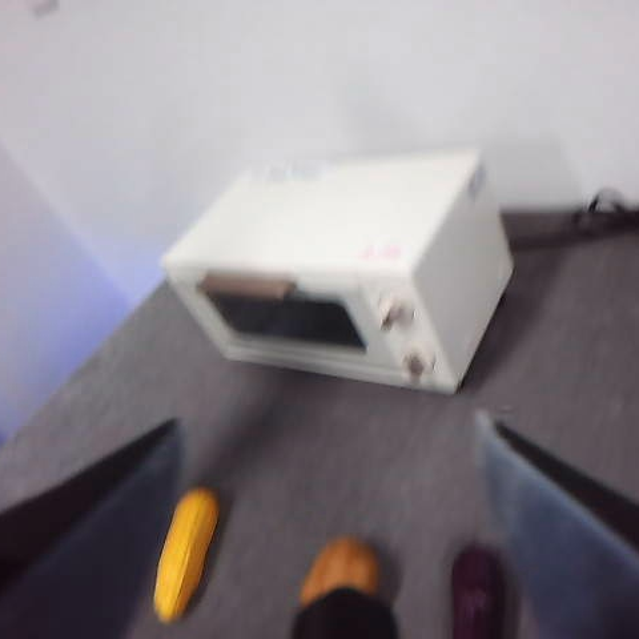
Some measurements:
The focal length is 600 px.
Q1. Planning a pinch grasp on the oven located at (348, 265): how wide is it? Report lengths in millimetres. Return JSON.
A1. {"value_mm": 267}

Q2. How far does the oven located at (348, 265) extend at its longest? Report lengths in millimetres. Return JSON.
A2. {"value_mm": 429}

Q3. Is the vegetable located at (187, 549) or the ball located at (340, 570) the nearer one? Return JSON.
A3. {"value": "ball"}

